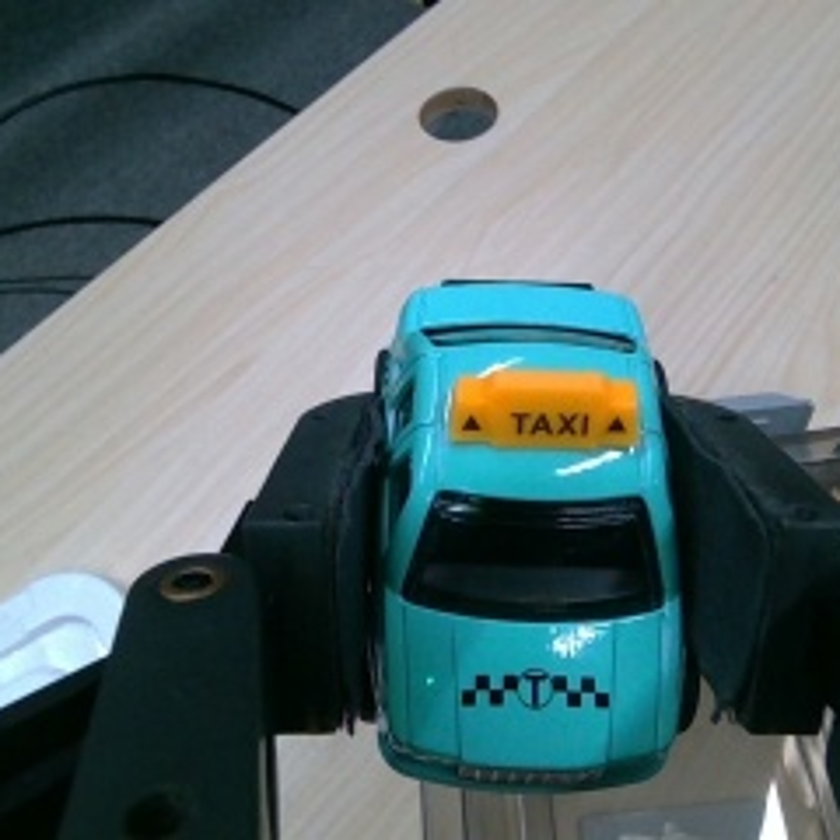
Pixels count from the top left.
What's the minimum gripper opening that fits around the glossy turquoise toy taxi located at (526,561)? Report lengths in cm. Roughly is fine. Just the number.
3
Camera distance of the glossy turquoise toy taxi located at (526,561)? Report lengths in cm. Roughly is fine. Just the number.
9
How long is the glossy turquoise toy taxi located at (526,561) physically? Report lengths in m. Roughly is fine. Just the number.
0.07
